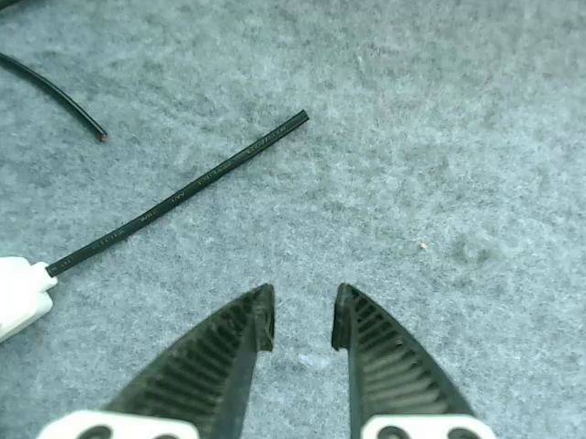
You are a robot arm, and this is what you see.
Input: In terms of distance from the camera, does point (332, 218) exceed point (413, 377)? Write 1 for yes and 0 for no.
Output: 1
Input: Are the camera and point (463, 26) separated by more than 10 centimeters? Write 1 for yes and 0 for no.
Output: 1
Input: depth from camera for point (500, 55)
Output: 19.7 centimeters
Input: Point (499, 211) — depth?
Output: 19.3 centimeters
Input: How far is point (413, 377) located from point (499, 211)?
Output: 13.4 centimeters
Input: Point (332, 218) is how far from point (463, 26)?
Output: 11.2 centimeters
